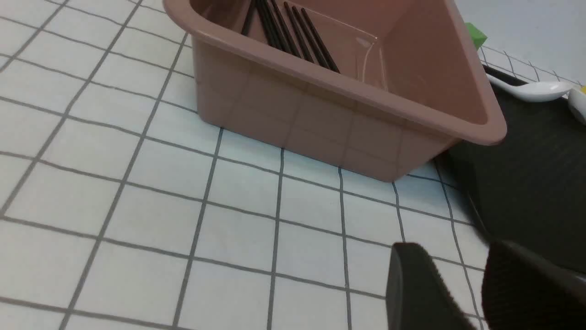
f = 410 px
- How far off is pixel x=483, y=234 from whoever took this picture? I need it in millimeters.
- The camera is 334 millimeters from pixel x=483, y=234.
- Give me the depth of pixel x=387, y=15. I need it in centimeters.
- It's 46.2 centimeters away.
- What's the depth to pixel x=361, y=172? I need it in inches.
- Maybe 12.8 inches.
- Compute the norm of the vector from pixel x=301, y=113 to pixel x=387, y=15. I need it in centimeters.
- It's about 25.2 centimeters.
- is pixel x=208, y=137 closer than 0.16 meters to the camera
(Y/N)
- N
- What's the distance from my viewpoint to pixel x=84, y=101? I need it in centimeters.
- I'd say 27.7 centimeters.
